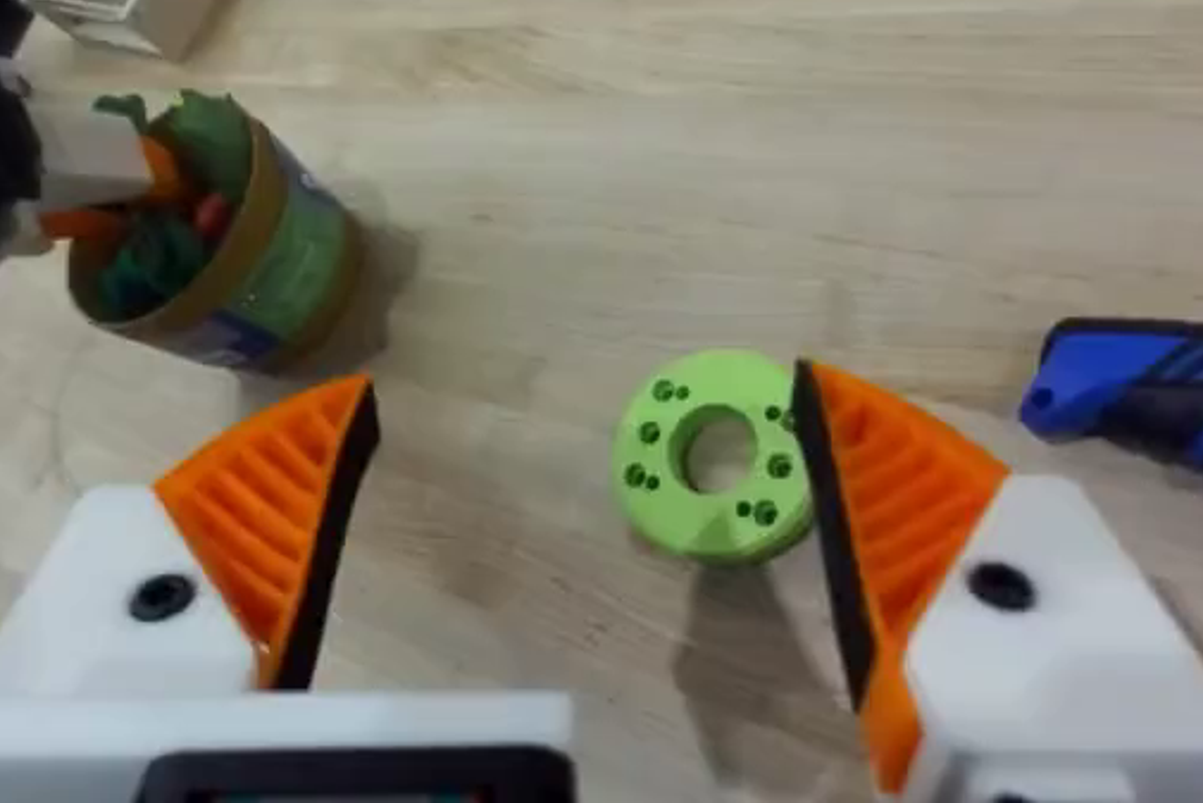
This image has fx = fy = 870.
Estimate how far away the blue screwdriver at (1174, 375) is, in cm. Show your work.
True span: about 4.5 cm
Endpoints: (1162, 462), (1182, 322)
Span in pixels = sqrt((1182 - 1162)^2 + (462 - 322)^2) = 141 px
Distance = focal length * true span / span in pixels = 870 * 4.5 / 141 = 27.8 cm
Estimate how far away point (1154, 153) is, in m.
0.342
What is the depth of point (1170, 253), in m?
0.325
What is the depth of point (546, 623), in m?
0.381
